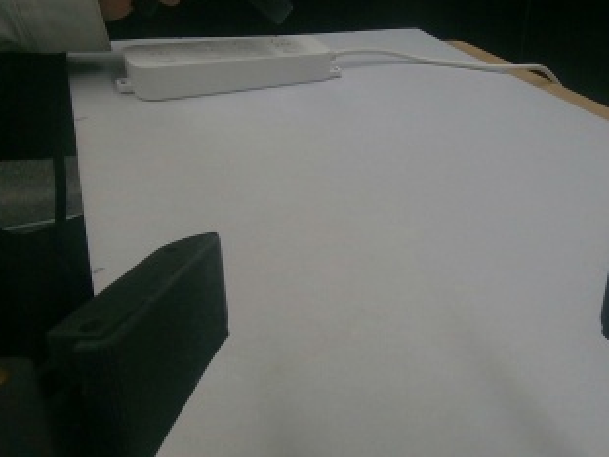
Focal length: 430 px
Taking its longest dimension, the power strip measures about 21 centimetres.
